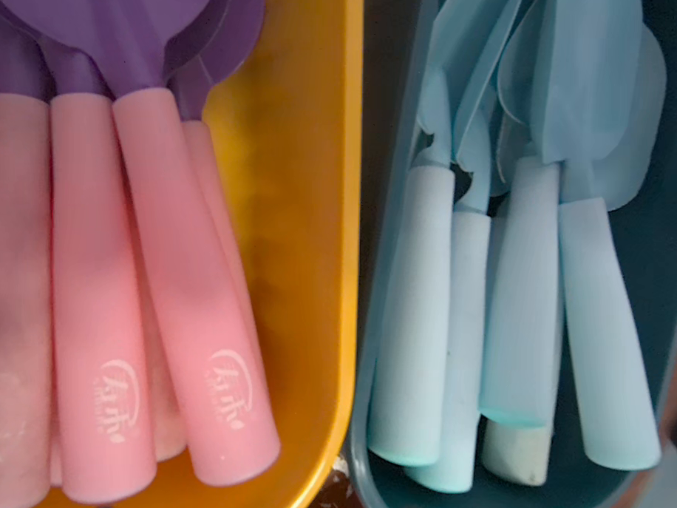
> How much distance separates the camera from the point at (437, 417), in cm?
19.6 cm
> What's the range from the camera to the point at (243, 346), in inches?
5.4 in
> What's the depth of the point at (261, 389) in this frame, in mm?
141 mm
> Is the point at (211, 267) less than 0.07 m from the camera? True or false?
False
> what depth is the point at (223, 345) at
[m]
0.133 m
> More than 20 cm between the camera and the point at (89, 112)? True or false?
False
